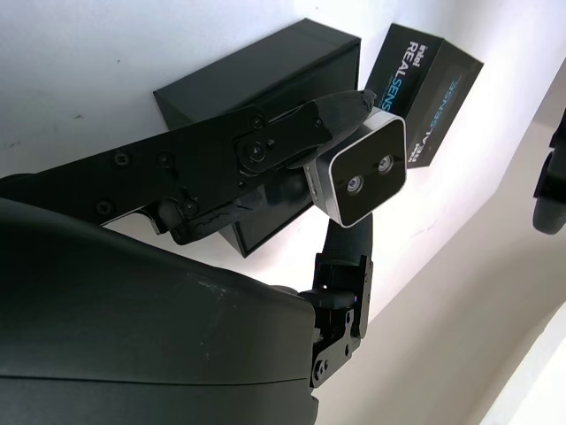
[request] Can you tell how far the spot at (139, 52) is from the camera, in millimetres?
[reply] 124
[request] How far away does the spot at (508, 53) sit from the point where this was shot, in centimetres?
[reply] 40.2
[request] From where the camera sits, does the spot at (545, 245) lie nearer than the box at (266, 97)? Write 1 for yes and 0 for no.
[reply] 0
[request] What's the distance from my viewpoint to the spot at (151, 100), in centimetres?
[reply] 13.6
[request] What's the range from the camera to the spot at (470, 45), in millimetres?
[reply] 316
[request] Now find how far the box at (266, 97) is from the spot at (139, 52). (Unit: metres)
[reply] 0.050
